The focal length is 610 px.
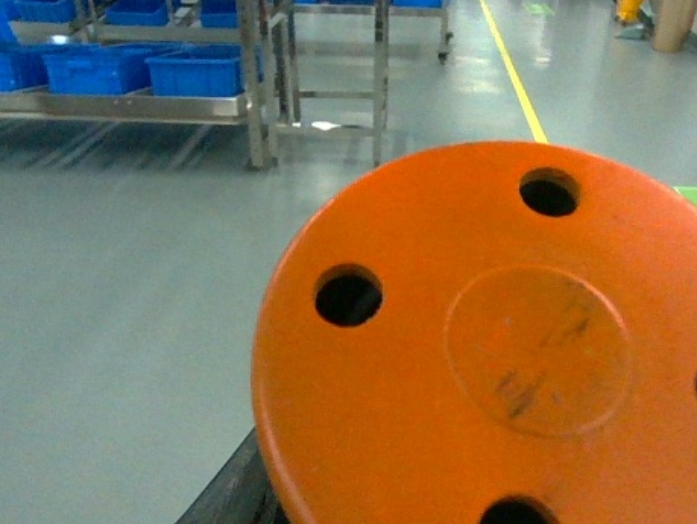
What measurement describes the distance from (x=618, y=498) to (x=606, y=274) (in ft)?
0.096

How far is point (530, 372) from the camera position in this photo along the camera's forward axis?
0.250ft

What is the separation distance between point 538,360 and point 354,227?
3.1 cm

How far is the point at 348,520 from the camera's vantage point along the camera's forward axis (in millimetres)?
69

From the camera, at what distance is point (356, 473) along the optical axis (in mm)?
72

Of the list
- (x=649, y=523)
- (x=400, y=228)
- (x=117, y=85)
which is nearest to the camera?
(x=649, y=523)

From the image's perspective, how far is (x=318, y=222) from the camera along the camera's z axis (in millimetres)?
92

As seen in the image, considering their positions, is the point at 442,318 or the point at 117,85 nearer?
the point at 442,318

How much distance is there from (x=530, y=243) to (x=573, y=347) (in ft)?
0.052

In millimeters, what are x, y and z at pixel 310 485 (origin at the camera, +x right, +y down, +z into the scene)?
(-4, 26, 71)

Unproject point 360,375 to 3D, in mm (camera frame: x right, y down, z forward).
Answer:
(2, 15, 79)

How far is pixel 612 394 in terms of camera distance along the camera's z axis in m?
0.074

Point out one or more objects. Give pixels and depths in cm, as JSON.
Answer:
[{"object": "round orange cap", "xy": [548, 381], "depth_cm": 7.6}]

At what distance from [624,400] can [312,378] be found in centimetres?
3.9

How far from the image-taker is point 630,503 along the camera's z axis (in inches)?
2.68

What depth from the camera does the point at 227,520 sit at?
78 millimetres

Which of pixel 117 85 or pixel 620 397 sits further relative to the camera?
pixel 117 85

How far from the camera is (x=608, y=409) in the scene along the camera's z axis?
0.074m
